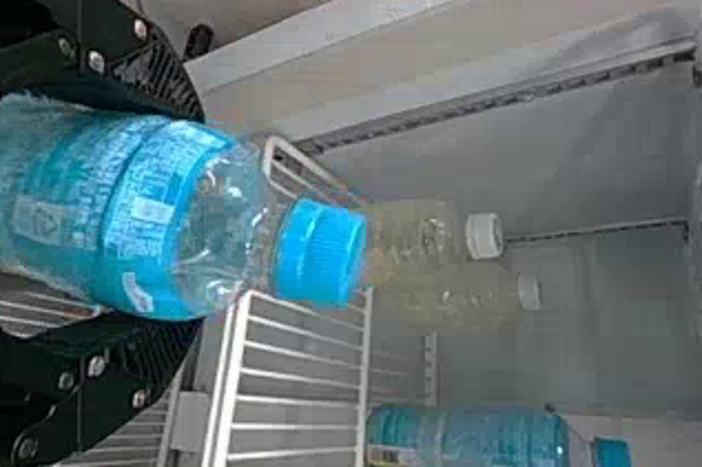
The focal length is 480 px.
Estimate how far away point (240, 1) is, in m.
1.194
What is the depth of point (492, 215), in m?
0.315
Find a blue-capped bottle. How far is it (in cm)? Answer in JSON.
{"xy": [122, 206], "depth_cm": 13.3}
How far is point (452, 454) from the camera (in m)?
0.371
